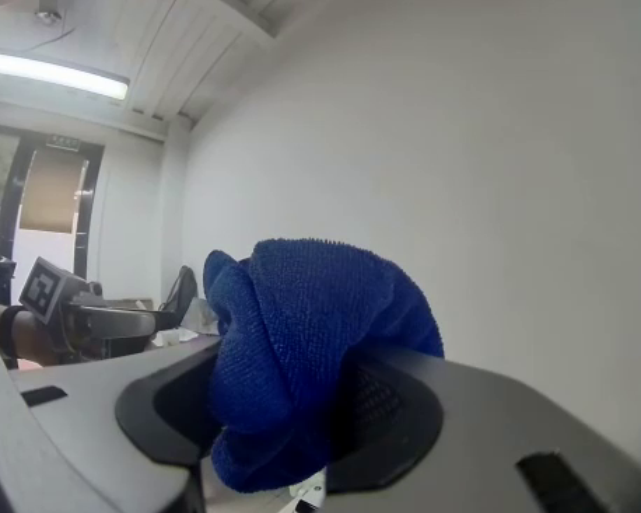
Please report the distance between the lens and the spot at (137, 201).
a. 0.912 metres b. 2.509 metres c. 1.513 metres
c.

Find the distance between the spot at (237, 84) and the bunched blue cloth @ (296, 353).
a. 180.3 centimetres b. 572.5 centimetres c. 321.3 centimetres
a.

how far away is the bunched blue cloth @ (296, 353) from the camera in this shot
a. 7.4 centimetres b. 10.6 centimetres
a.

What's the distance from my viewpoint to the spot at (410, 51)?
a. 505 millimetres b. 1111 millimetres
a.

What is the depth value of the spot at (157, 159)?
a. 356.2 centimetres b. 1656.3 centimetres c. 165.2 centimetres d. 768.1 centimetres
c.

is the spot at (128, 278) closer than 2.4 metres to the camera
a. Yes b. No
a.

